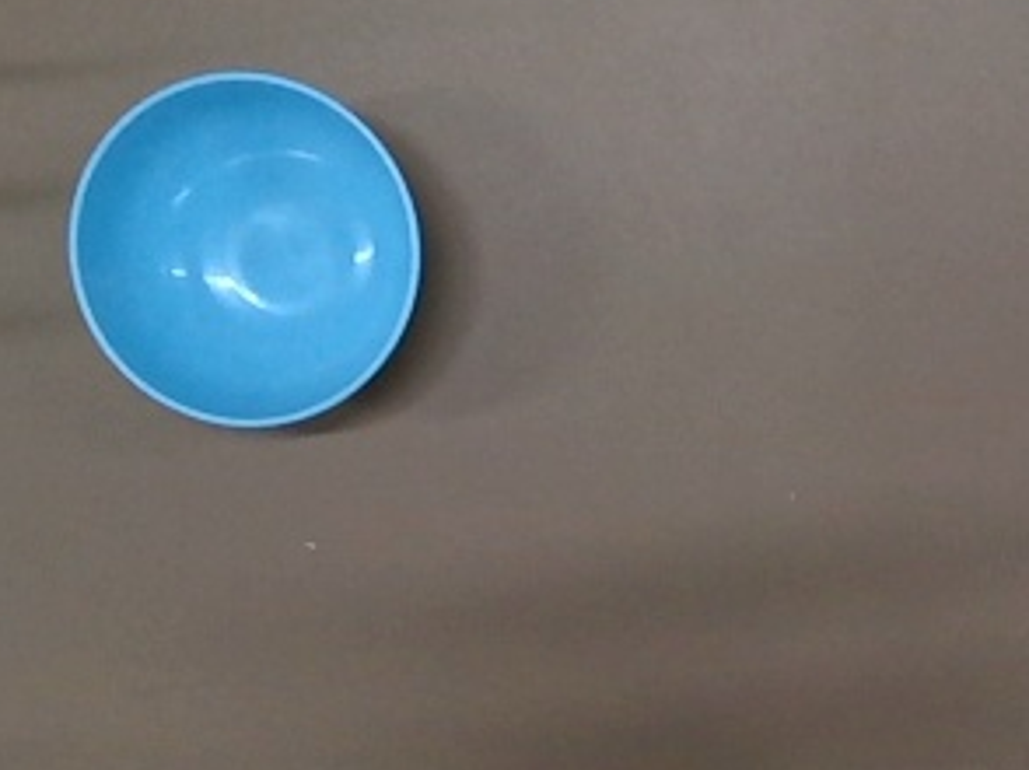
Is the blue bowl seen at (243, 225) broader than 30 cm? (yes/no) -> No.
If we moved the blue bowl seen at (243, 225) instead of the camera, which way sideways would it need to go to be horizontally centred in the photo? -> Right.
